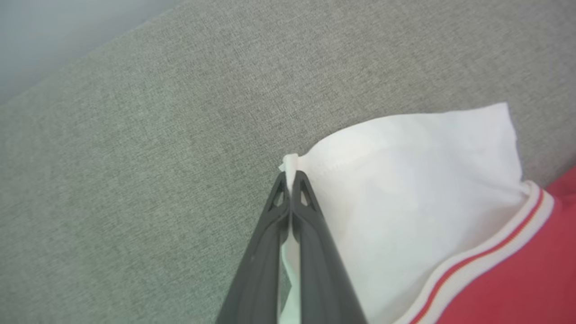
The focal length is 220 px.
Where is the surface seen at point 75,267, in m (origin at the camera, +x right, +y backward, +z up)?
(-0.117, -0.113, -0.052)

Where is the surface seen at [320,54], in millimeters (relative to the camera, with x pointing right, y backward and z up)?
(19, -131, 72)

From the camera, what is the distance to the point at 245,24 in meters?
0.13

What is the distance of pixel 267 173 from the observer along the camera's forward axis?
0.12m

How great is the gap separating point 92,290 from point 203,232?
69 millimetres

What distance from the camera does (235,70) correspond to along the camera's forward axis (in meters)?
0.13

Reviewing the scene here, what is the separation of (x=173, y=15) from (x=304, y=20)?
0.08 metres

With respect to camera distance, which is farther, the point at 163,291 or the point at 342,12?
the point at 342,12

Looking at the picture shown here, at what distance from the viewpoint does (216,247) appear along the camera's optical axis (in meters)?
0.12

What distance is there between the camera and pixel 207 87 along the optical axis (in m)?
0.13

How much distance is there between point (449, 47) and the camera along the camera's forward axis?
0.442 feet

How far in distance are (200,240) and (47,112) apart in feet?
0.41

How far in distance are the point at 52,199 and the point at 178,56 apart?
0.11 m

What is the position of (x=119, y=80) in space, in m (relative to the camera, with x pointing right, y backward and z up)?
(-0.102, -0.127, 0.055)

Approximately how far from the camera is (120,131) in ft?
0.40

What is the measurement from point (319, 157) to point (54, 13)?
280mm

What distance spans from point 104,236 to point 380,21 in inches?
8.18

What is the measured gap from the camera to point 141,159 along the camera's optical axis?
0.395ft

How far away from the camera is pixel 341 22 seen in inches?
5.30
